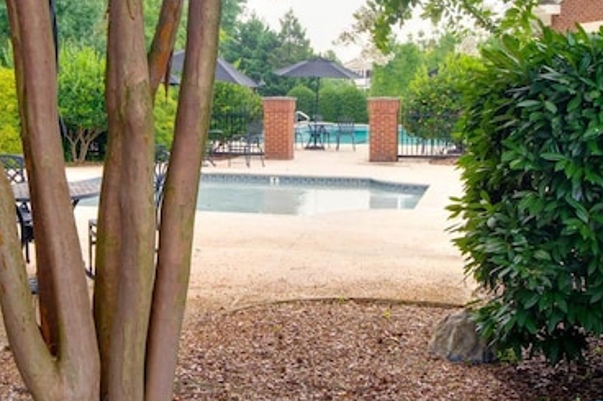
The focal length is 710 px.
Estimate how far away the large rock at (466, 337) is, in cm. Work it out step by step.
Opposite edges: (428, 350), (492, 350)
Real size ≈ 31.1 cm
Size in the image = 492 - 428 = 64 px
Distance = focal length · real size / size in the image = 710 · 31.1 / 64 = 345.0 cm
